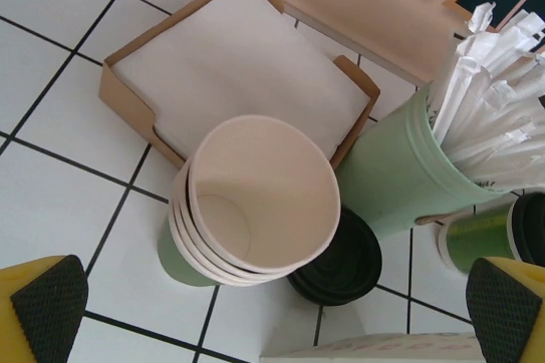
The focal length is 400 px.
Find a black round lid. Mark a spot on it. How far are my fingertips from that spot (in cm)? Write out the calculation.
Where the fingertips would meet: at (277, 275), depth ≈ 9.4 cm
Black round lid: at (347, 269), depth ≈ 36.2 cm
Forward = object depth − fingertip depth = 36.2 − 9.4 = 26.8 cm
Right of the fingertips ≈ 6.9 cm
Down from the fingertips ≈ 9.2 cm
Total distance = √(forward² + right² + down²) = √(26.8² + 6.9² + 9.2²) = 29.2 cm
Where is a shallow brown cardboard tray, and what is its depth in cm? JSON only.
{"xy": [115, 93], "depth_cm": 33.5}
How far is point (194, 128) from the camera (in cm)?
34.4
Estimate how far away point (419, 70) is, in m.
0.594
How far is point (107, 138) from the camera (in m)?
0.347
